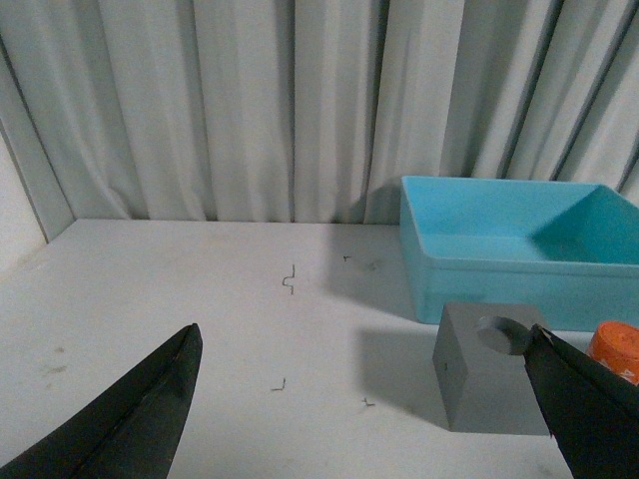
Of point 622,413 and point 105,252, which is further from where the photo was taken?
point 105,252

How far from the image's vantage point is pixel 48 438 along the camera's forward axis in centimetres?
6.4

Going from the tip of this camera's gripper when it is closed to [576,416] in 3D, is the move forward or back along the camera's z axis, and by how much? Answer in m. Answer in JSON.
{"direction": "back", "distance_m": 0.019}

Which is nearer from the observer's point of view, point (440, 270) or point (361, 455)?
point (361, 455)

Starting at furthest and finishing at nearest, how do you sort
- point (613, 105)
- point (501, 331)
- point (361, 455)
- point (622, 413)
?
point (613, 105), point (501, 331), point (361, 455), point (622, 413)

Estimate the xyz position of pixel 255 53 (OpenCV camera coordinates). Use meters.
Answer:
(-0.087, -0.259, 0.533)

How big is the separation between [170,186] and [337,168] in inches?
10.85

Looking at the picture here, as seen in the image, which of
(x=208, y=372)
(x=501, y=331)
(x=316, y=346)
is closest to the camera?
(x=501, y=331)

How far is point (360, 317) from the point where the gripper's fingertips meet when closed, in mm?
399

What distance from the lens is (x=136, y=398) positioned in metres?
0.072

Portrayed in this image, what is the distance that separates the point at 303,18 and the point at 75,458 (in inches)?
21.67

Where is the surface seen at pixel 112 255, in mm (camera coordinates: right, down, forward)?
(-316, 15, 605)

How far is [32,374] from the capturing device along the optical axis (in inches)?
16.28

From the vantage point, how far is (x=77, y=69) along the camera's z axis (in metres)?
0.552

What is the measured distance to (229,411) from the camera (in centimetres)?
37.8

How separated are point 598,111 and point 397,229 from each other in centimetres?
33.7

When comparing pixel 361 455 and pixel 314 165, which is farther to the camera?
pixel 314 165

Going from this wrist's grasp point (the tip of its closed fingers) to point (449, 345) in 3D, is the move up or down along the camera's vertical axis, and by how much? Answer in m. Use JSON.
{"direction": "down", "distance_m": 0.072}

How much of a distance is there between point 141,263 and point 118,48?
29.6 cm

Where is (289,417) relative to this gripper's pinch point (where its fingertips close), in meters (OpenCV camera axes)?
(-0.038, 0.140, 0.271)

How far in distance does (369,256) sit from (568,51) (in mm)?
385

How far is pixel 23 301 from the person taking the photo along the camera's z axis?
513 mm

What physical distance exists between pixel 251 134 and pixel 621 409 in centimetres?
58.0

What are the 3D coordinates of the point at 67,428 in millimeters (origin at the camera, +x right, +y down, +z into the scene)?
(-42, 30, 66)

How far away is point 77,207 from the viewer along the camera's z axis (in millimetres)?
685

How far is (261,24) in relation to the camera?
1.685 ft

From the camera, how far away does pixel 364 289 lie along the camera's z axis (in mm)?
539
